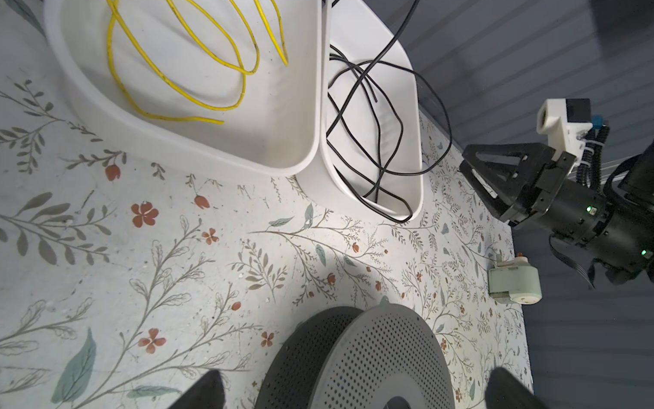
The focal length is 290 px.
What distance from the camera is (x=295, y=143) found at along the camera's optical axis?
0.26 metres

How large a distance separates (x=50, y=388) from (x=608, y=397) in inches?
35.68

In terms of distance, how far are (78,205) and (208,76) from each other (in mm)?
138

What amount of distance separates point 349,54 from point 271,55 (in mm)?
133

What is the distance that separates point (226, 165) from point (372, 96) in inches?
11.79

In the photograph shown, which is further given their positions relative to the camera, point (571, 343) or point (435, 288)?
point (571, 343)

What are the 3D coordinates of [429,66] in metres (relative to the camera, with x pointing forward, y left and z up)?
(0.523, -0.188, 0.234)

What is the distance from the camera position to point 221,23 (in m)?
0.29

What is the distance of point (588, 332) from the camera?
2.026 feet

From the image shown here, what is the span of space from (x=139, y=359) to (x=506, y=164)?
0.39 meters

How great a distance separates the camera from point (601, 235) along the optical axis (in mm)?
265

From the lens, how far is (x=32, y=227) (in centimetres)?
17.9

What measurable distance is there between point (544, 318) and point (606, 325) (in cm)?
12.6

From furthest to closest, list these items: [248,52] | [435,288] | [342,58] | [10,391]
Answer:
[435,288] → [342,58] → [248,52] → [10,391]

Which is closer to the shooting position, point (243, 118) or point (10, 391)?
point (10, 391)

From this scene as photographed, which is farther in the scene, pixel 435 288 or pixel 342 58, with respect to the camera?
pixel 435 288

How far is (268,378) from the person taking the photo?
23.8 cm

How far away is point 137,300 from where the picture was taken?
0.20 metres

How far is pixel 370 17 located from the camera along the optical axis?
37.0 cm

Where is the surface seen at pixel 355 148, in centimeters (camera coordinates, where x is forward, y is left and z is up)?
(38.6, -4.0, 6.8)

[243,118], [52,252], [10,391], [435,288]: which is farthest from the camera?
[435,288]

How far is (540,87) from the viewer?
1.712 feet

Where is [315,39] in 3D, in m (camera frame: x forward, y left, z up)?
(0.281, 0.009, 0.144)
